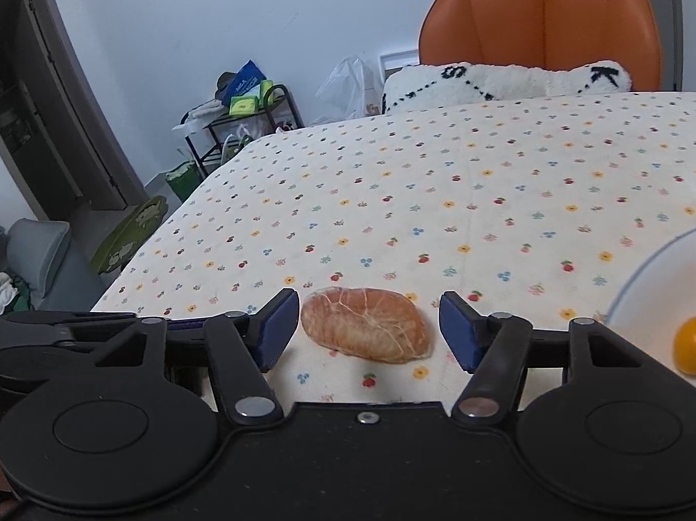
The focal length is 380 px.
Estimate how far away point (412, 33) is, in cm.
151.3
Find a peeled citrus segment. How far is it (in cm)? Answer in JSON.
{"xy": [366, 324], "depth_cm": 18.9}
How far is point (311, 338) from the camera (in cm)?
20.5
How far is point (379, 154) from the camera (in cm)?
36.9
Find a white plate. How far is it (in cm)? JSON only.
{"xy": [664, 273], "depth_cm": 13.0}
